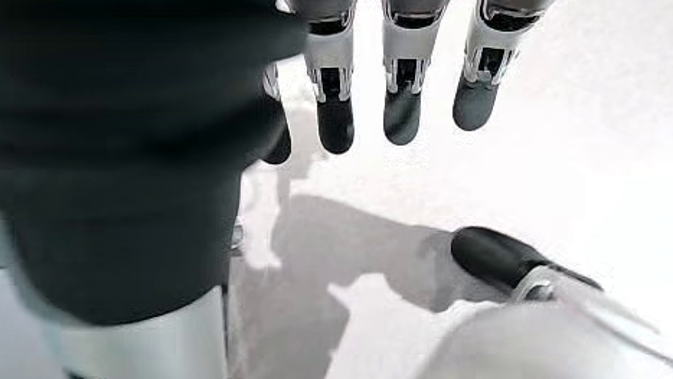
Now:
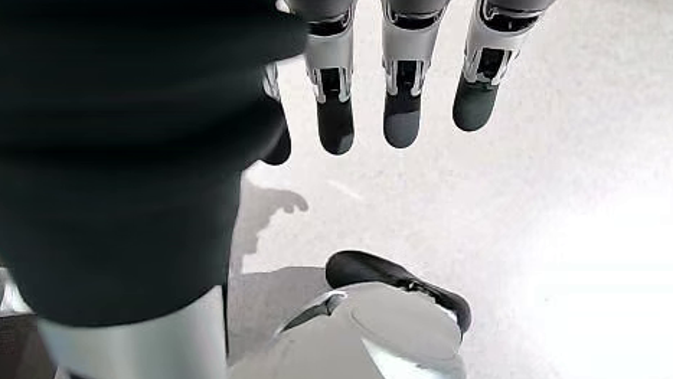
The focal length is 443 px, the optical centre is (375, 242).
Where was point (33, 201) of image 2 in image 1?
on the gripper
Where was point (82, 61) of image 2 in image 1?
on the gripper
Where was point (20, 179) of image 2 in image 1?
on the gripper
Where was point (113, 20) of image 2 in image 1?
on the gripper
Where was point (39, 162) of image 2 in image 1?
on the gripper
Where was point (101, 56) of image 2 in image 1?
on the gripper
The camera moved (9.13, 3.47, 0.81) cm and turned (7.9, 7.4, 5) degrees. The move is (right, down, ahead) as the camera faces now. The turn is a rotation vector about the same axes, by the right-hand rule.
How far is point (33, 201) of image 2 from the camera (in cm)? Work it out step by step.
Same point in image 1: it moves with the camera, so can't triangulate
Depth ≈ 4.9 cm
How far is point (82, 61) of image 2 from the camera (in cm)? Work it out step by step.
Same point in image 1: it moves with the camera, so can't triangulate
Depth ≈ 4.4 cm
